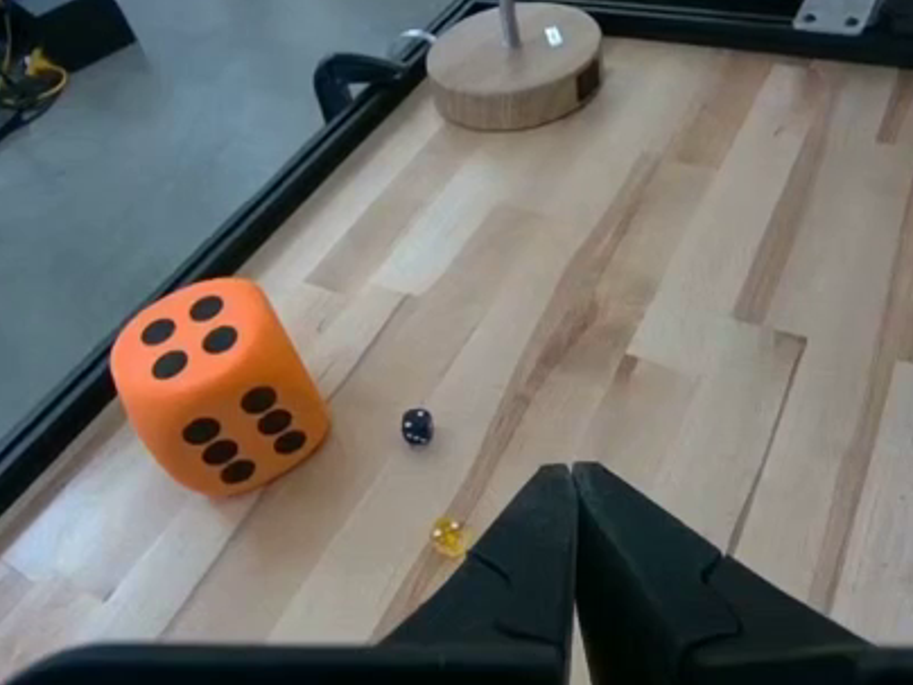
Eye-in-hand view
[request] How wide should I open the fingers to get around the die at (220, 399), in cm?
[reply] around 7.8 cm
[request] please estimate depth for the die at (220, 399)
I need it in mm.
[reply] around 333 mm
